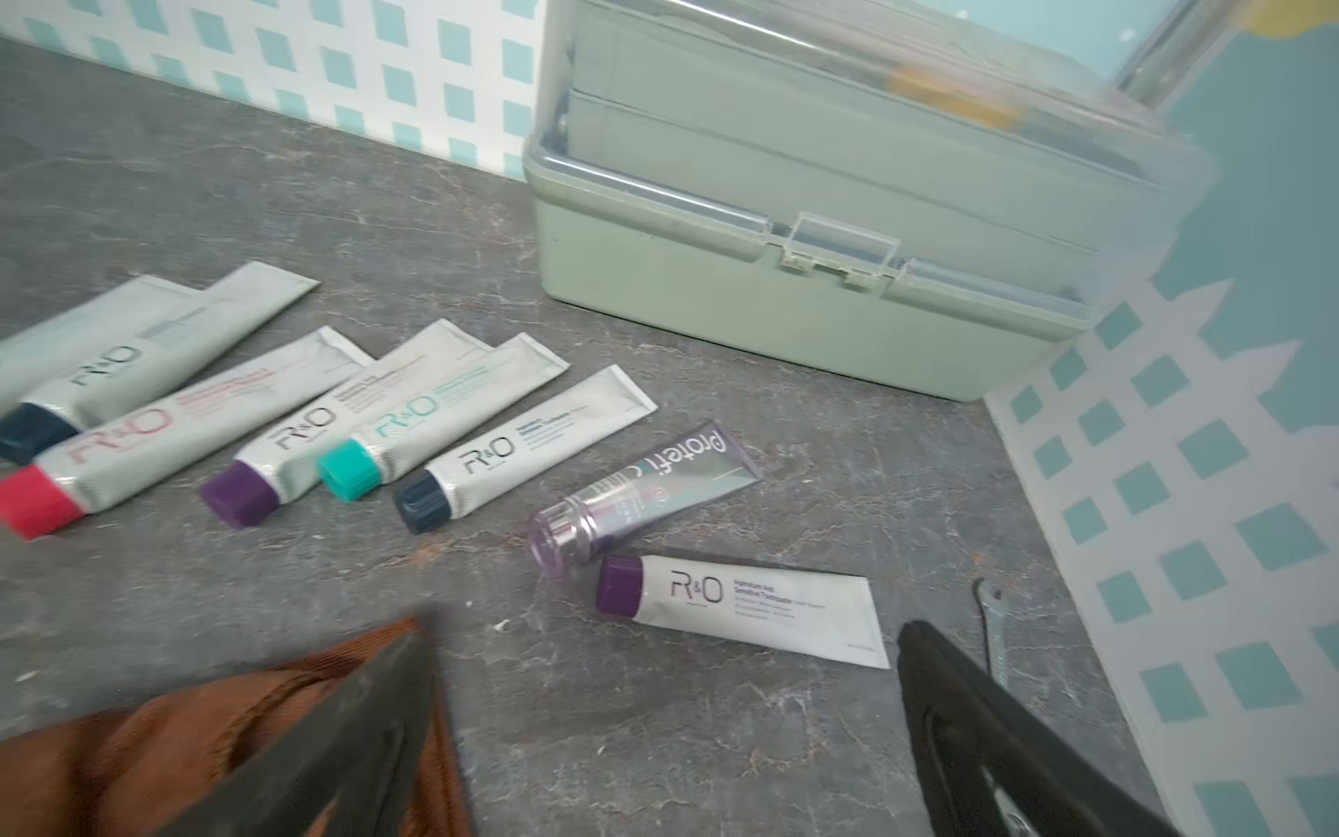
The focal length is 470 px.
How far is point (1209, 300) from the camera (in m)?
0.343
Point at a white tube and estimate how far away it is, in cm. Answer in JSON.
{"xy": [797, 612], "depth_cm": 26.3}
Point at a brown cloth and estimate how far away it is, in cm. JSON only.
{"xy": [109, 774], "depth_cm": 17.7}
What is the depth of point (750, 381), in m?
0.395
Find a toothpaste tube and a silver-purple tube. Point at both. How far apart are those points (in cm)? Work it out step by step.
Toothpaste tube: at (114, 460), depth ≈ 22.2 cm
Silver-purple tube: at (694, 469), depth ≈ 30.7 cm
Difference across the image ≈ 28.2 cm
Depth difference = 30.7 - 22.2 = 8.5 cm
Straight-line distance = sqrt(difference across the image^2 + depth difference^2) = sqrt(28.2^2 + 8.5^2) = 29.5 cm
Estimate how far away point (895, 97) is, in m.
0.282
